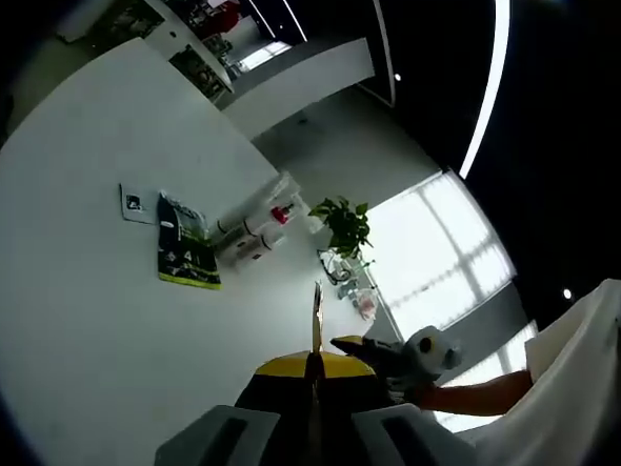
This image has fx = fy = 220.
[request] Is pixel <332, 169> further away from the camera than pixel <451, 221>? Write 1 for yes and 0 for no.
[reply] 1
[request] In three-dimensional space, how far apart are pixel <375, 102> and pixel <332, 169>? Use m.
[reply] Roughly 1.56 metres
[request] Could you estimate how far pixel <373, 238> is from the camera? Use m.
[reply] Roughly 2.66 metres
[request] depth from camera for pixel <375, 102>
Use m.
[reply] Roughly 3.19 metres
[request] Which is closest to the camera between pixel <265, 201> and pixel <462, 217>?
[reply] Pixel <265, 201>
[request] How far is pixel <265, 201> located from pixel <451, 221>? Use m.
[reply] Roughly 2.78 metres
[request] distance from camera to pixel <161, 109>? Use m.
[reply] Roughly 0.40 metres
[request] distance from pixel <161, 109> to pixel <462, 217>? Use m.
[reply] Roughly 3.06 metres
